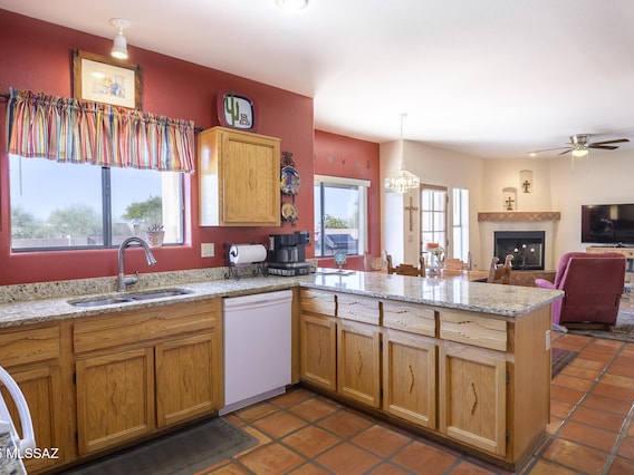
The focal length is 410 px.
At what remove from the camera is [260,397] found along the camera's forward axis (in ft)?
9.92

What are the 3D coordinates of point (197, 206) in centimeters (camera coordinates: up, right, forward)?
(24, -95, 324)

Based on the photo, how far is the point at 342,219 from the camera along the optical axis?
6058 mm

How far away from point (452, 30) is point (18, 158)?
2.89m

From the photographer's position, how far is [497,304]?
215 centimetres

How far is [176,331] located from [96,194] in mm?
1158

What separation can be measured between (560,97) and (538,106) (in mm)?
326

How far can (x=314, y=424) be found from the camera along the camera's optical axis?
8.77 ft

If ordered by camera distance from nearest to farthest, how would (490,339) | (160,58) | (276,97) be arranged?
(490,339)
(160,58)
(276,97)

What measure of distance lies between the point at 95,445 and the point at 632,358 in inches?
176

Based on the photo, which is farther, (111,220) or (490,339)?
(111,220)

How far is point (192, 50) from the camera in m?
3.01

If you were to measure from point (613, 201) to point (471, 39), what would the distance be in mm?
6435

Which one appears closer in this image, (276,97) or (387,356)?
(387,356)

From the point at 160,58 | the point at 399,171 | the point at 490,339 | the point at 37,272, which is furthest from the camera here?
the point at 399,171

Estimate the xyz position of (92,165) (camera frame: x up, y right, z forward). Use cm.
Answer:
(49, -153, 277)

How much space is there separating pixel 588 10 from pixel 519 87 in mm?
1430

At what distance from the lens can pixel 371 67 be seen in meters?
3.35

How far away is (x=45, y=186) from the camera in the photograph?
8.74 feet

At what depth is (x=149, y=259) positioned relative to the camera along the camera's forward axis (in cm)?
270

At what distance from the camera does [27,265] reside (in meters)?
2.47

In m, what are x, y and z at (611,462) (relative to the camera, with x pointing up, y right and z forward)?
(-1.23, 1.60, 2.22)

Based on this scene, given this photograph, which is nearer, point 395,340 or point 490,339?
point 490,339
